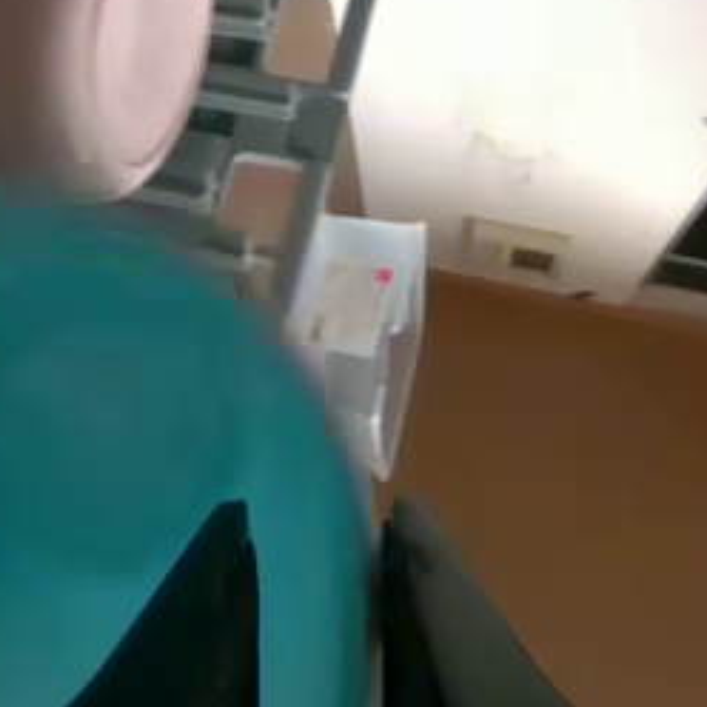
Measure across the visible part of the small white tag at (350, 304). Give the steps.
Physical span ≈ 7.7 cm
Endpoints: (338, 352), (361, 264)
Span in pixels = sqrt((361 - 338)^2 + (352 - 264)^2) = 91 px
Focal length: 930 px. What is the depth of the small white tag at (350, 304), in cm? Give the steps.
Distance from the camera = focal length * physical span / span in pixels = 930 * 7.7 / 91 = 78.7 cm
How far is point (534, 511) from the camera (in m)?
1.215
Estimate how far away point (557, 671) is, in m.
1.145
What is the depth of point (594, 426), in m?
1.244
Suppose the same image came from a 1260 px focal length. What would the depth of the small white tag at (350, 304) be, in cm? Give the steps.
Distance from the camera = focal length * physical span / span in pixels = 1260 * 7.7 / 91 = 106.6 cm
